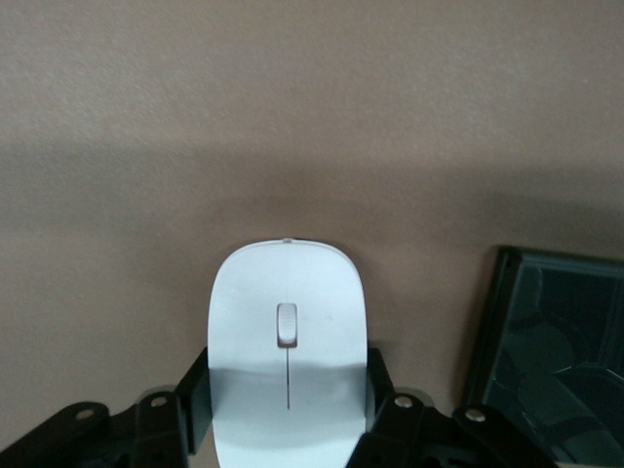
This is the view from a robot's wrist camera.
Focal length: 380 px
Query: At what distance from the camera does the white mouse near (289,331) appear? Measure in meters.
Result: Approximately 0.136m.
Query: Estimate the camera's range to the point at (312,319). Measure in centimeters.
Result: Roughly 13.6cm from the viewpoint.
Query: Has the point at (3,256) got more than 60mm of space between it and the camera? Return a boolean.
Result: True
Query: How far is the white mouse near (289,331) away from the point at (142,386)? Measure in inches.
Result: My estimate is 2.8in.
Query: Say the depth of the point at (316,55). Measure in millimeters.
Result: Approximately 127mm.
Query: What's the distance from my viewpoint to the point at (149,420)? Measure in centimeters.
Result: 10.4cm, roughly.
